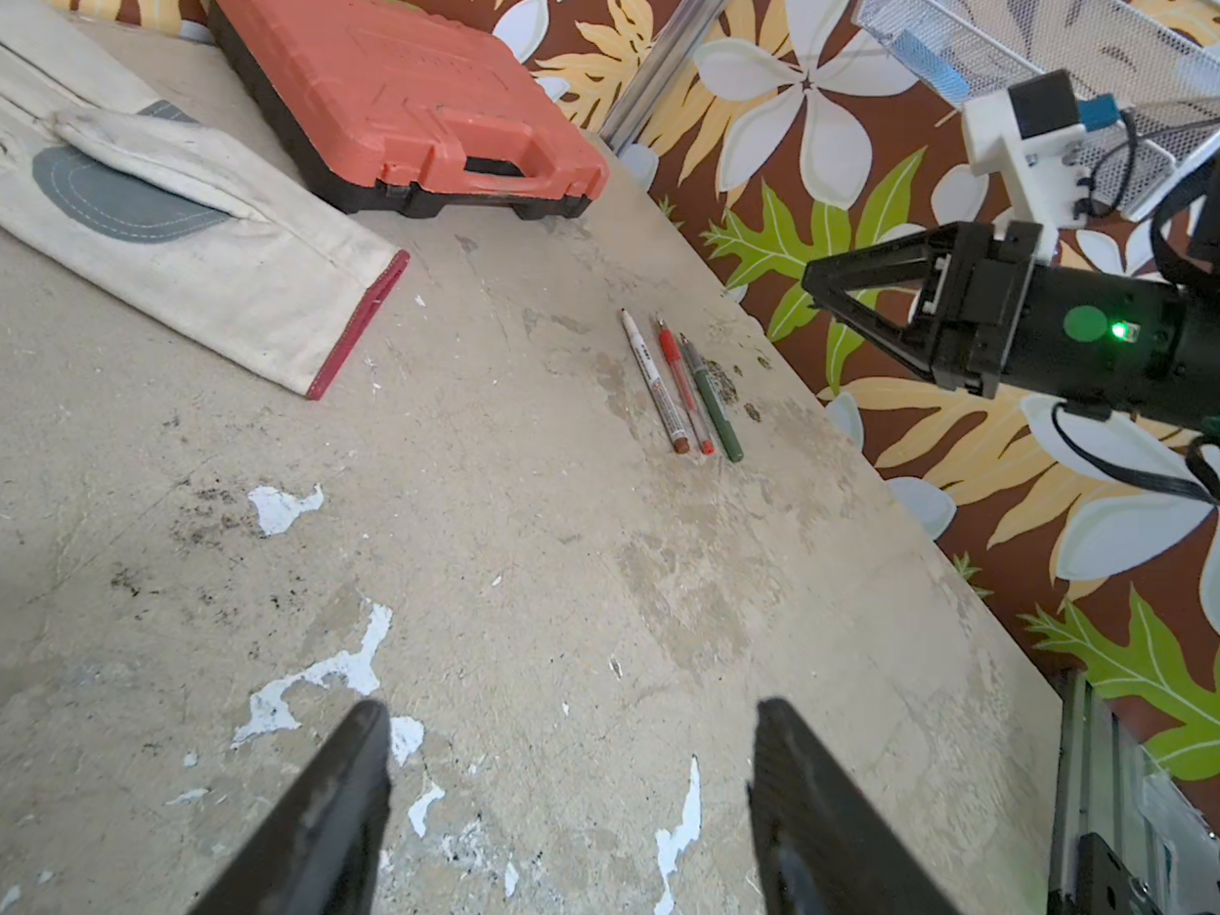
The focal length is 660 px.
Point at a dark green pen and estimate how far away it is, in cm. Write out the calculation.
Position in the image: (696, 364)
Opposite edges: (684, 336), (736, 462)
Size in the image = sqrt((736 - 684)^2 + (462 - 336)^2) = 136 px
True size ≈ 11.4 cm
Distance from the camera = focal length * true size / size in the image = 660 * 11.4 / 136 = 55.3 cm
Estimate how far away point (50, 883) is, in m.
0.170
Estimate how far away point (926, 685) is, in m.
0.459
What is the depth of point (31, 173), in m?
0.283
